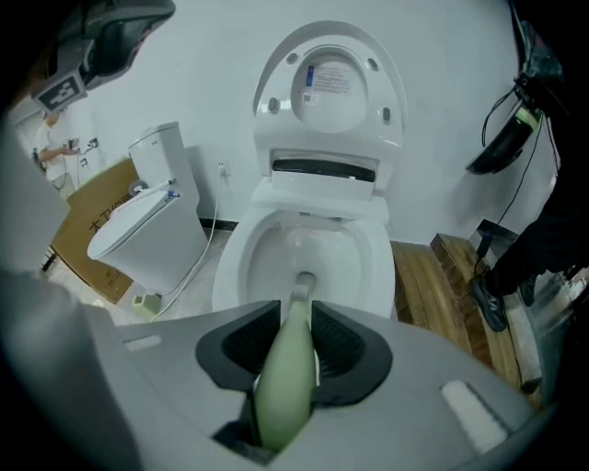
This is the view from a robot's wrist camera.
Please verify whether the lens is less than 40 cm from the spot at (231, 158).
no

Compare the spot at (259, 116) with the spot at (369, 318): which one is closer to the camera?
the spot at (369, 318)

distance from the spot at (369, 318) to the spot at (231, 158)?
approximately 73.9 cm

the depth at the spot at (375, 283)?
approximately 23.2 cm

which one closer to camera, the spot at (196, 246) or the spot at (188, 285)?
the spot at (188, 285)

What's the straight distance from the spot at (188, 285) over to the spot at (196, 246)?
approximately 21.7 cm

Estimate how far from the lens the spot at (423, 236) is.
approximately 67.5 cm

How much is the distance from the spot at (423, 236) to the spot at (375, 283)?
approximately 77.3 cm

